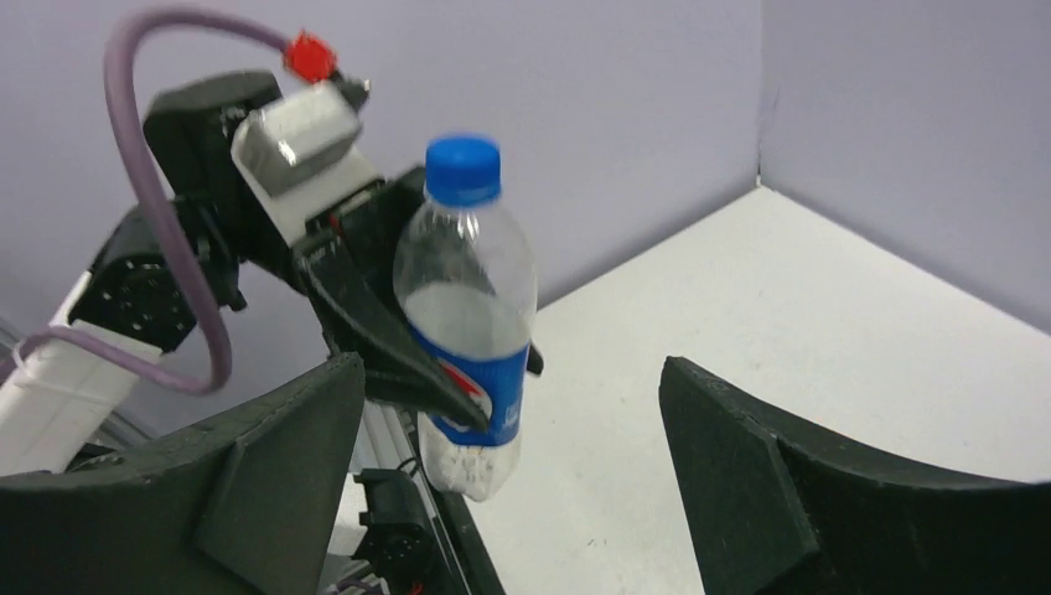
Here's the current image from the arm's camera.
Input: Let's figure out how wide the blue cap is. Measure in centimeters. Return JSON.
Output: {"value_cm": 2.9}
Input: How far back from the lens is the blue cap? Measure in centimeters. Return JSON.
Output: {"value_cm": 20.9}
